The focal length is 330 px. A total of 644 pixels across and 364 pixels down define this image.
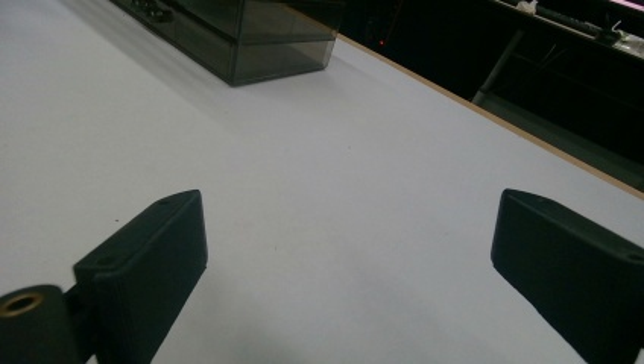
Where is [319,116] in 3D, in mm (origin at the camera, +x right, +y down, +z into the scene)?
(-1, -56, 280)

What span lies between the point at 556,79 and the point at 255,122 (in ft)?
5.441

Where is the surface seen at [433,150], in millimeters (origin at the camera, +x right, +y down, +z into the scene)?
(100, -27, 293)

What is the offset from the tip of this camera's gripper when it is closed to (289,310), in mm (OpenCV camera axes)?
(-22, 48, 28)

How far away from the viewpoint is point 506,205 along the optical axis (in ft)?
0.302

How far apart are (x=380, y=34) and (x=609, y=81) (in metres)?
1.116

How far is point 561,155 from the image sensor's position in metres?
0.441

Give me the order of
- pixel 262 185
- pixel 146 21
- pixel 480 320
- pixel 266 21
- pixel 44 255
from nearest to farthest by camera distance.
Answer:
pixel 44 255
pixel 480 320
pixel 262 185
pixel 266 21
pixel 146 21

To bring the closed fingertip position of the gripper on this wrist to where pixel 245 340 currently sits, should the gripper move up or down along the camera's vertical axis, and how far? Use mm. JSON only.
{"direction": "down", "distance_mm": 54}

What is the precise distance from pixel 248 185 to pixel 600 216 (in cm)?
31.2

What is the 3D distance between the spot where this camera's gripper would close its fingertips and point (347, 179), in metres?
0.111

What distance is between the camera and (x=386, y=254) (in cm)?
18.1

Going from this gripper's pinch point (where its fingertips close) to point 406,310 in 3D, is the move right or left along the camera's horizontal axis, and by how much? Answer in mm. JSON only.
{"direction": "right", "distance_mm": 32}

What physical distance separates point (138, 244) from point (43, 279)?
3.63 inches

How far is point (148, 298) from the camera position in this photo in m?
0.063

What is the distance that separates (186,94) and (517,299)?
0.837ft

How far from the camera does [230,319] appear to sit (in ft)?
0.425

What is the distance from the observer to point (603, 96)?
1.375 meters

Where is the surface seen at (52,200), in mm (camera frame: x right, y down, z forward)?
(-120, 9, 146)

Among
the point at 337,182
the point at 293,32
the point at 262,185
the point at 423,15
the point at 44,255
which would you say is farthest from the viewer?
the point at 423,15

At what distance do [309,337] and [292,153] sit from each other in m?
0.126

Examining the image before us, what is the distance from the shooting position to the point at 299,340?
131 millimetres

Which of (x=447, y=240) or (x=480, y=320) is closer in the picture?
(x=480, y=320)

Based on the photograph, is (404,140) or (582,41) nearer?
(404,140)

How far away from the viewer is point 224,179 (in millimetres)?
188

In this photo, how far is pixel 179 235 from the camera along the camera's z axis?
0.250 ft
